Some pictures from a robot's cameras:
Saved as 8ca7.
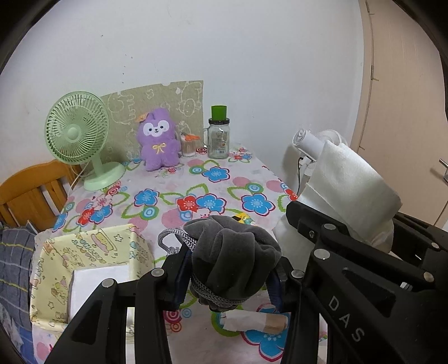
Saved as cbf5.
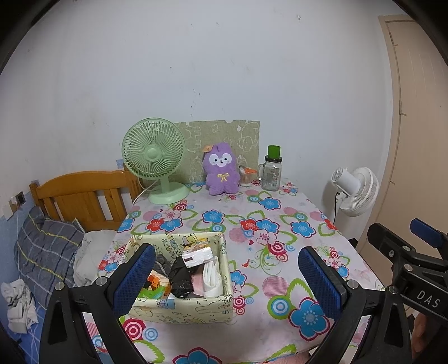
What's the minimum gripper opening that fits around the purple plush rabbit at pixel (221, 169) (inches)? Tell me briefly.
Something like 5 inches.
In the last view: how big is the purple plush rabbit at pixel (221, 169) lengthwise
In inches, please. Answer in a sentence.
It measures roughly 9 inches.
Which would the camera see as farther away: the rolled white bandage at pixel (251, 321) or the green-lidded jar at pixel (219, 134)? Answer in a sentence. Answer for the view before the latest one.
The green-lidded jar lies farther out.
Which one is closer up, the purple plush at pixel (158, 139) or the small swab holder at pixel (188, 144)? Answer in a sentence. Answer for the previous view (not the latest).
I'd say the purple plush.
